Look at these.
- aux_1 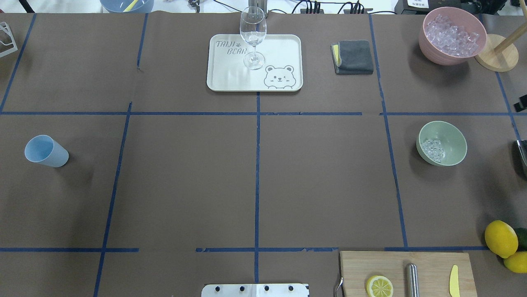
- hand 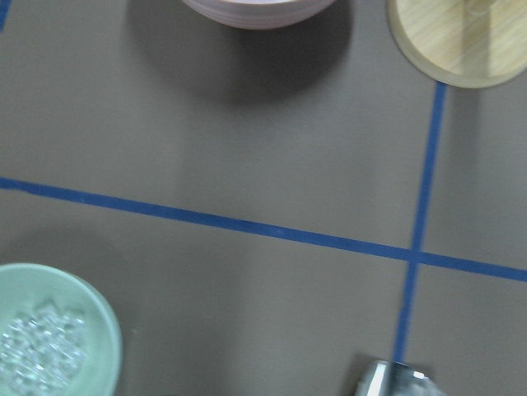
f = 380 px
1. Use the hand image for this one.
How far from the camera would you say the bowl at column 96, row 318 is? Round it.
0.31 m.
